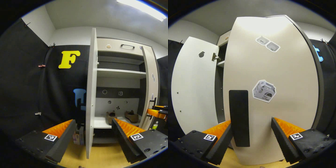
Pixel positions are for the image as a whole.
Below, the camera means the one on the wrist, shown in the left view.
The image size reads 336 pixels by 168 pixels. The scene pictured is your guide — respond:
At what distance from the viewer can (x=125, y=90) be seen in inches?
26.49

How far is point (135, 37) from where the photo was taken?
3.591 feet

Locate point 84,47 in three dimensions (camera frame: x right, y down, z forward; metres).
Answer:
(-0.007, -0.630, 1.012)

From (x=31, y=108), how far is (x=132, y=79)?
4.078ft

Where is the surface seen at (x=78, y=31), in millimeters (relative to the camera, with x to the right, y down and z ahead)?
(-167, -1215, 1151)

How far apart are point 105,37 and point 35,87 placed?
40.00 inches

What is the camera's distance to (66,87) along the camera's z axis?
3.111 ft

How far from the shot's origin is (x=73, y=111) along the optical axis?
914 mm

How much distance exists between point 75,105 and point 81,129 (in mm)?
419

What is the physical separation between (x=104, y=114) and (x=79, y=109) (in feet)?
1.133

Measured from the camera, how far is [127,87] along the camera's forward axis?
0.670 m

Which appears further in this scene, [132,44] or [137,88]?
[137,88]

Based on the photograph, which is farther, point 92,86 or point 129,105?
point 129,105

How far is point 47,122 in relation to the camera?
884 mm

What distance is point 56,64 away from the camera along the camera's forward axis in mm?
990

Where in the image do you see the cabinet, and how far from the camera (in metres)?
[119, 74], 0.546 metres

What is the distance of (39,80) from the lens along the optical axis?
36.44 inches

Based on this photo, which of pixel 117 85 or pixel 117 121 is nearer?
pixel 117 121
